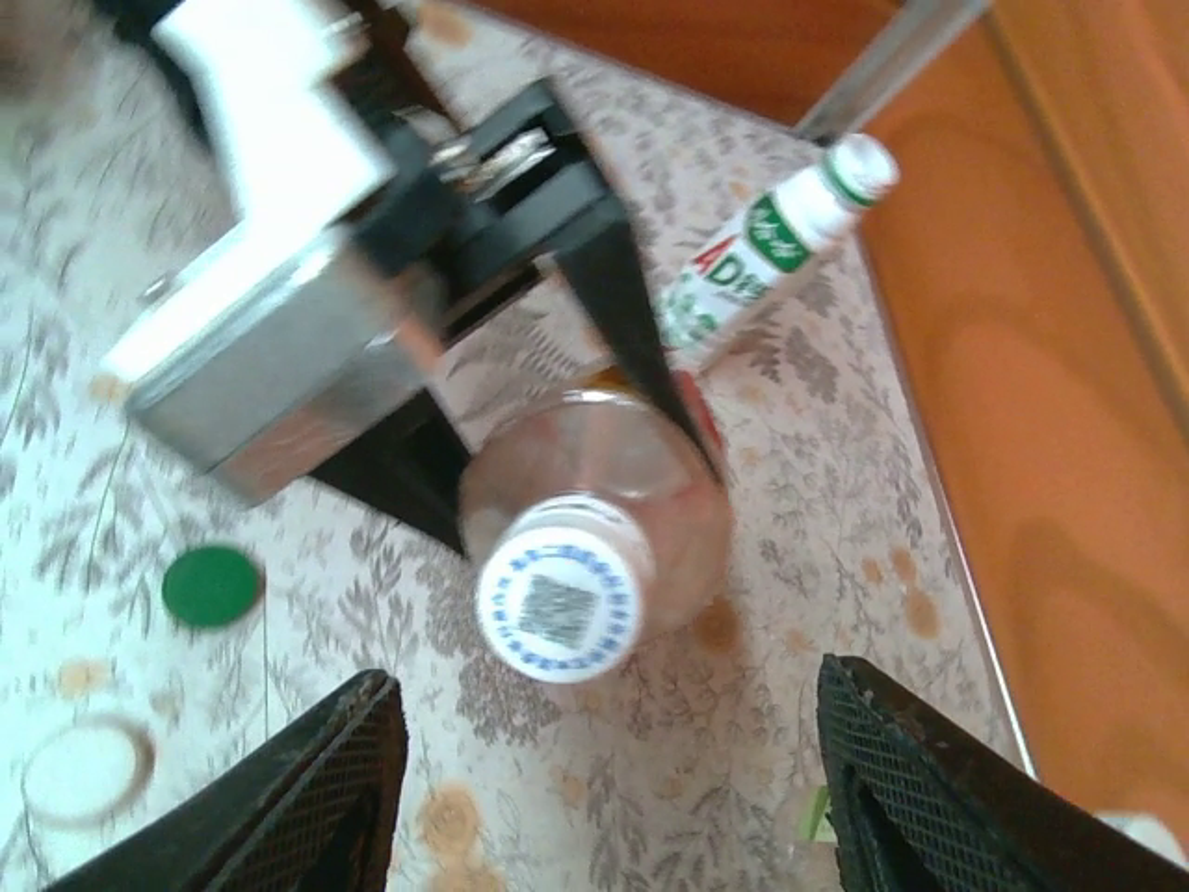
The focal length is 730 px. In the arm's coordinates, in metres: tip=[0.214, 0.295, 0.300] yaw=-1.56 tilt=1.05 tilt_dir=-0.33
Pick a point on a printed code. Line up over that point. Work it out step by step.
Printed code: pixel (554, 612)
Going straight down, the gripper lands at: (291, 794)
Error right in the picture ≈ 0.003 m
Error up in the picture ≈ 0.018 m
Picture right, in the arm's axes = (cos(yaw), sin(yaw)) = (cos(-1.56), sin(-1.56)) = (0.011, -1.000)
Picture up, in the arm's axes = (-sin(yaw), cos(yaw)) = (1.000, 0.011)
Move = error right × picture right + error up × picture up = 0.003 × (0.011, -1.000) + 0.018 × (1.000, 0.011) = (0.018, -0.003) m
Goal = tip + move = (0.214, 0.295) + (0.018, -0.003) = (0.232, 0.292) m
Length of the move = √(0.018² + (-0.003)²) = 0.018 m
Lined up to begin with (within 0.02 m)? 0.018 < 0.02, so yes
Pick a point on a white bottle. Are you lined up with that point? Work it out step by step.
White bottle: pixel (770, 249)
Going straight down, the gripper lands at: (291, 794)
Error right in the picture ≈ 0.200 m
Error up in the picture ≈ 0.292 m
Picture right, in the arm's axes = (cos(yaw), sin(yaw)) = (cos(-1.56), sin(-1.56)) = (0.011, -1.000)
Picture up, in the arm's axes = (-sin(yaw), cos(yaw)) = (1.000, 0.011)
Move = error right × picture right + error up × picture up = 0.200 × (0.011, -1.000) + 0.292 × (1.000, 0.011) = (0.294, -0.197) m
Goal = tip + move = (0.214, 0.295) + (0.294, -0.197) = (0.508, 0.098) m
Length of the move = √(0.294² + (-0.197)²) = 0.354 m
Lined up (within 0.02 m)? 0.354 ≥ 0.02, so no
